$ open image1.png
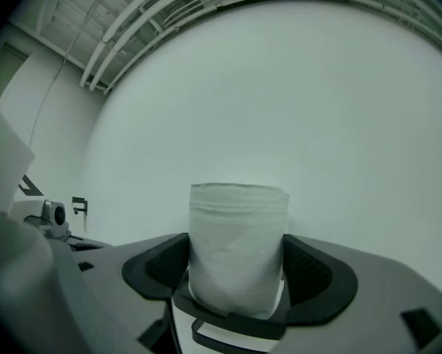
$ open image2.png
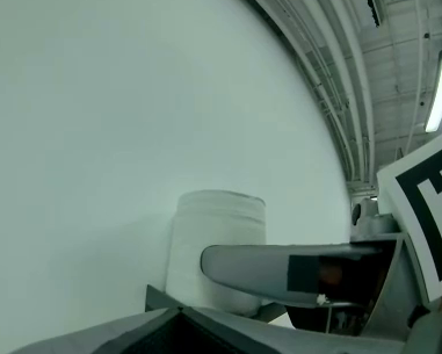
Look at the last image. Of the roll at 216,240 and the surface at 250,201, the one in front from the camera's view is the roll at 216,240.
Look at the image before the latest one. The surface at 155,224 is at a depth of 8.9 inches.
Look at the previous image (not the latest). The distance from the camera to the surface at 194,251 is 3.2 inches.
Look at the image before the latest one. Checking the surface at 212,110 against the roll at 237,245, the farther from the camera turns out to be the surface at 212,110.
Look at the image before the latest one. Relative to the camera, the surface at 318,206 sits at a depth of 4.7 inches.
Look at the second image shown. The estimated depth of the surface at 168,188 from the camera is 7.5 inches.
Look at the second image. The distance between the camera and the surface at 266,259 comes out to 3.7 inches.
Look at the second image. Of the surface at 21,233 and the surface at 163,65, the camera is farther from the surface at 163,65.
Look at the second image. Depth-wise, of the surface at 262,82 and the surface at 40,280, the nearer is the surface at 40,280.
